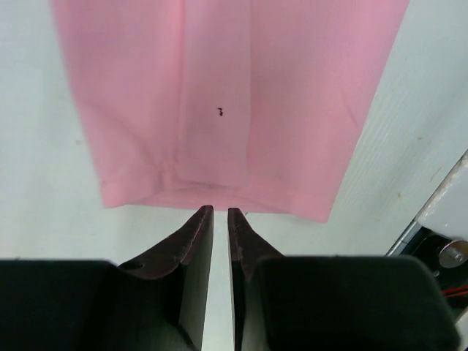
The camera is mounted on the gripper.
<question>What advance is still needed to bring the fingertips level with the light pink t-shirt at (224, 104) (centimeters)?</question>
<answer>7.0cm</answer>
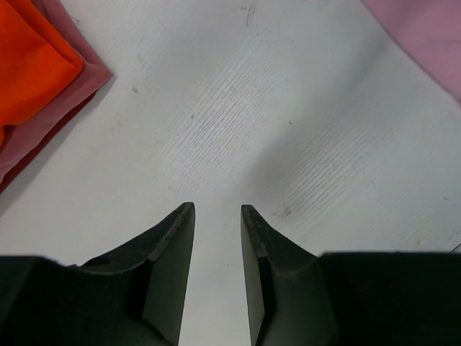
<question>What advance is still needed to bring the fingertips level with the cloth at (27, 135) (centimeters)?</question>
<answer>10.3cm</answer>
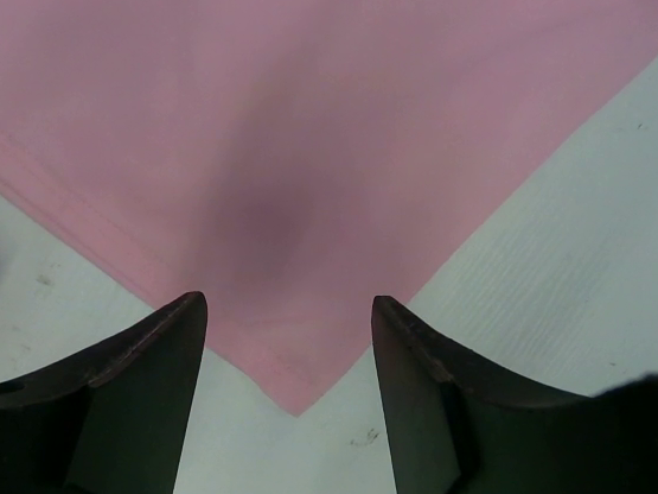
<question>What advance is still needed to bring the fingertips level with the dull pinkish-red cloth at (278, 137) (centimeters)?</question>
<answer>9.6cm</answer>
